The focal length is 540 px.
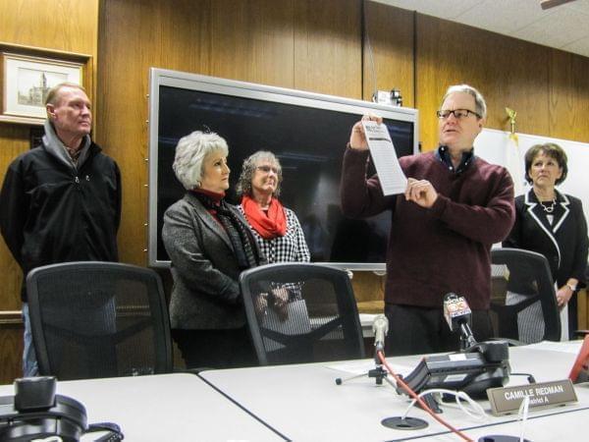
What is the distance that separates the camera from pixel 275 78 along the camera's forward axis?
3297 mm

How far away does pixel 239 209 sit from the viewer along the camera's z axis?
2.61m

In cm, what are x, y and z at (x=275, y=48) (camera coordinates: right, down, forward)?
(-12, -105, 330)

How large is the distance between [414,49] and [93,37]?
220 cm

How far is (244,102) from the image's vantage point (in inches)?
119

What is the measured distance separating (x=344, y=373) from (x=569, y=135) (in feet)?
13.7

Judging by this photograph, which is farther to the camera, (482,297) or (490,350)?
(482,297)

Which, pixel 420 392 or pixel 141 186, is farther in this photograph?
pixel 141 186

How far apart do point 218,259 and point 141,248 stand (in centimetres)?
91

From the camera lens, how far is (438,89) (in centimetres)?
390

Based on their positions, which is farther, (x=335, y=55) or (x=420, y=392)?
(x=335, y=55)

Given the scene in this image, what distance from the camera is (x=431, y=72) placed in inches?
153

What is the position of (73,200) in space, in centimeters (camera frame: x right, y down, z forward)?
(-93, -8, 226)

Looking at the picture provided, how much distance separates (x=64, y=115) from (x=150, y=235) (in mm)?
693

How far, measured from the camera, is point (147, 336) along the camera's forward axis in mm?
1499

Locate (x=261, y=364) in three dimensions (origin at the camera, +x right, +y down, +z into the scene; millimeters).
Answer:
(-89, 389, 1461)

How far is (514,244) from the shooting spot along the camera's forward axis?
9.91 feet

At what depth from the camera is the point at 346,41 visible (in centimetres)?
356

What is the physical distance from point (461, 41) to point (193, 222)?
2.88m

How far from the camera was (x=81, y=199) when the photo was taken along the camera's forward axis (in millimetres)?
2295

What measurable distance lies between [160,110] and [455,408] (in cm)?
223

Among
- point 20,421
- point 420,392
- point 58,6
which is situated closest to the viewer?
point 20,421

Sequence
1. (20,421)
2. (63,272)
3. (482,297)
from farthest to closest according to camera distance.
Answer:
1. (482,297)
2. (63,272)
3. (20,421)
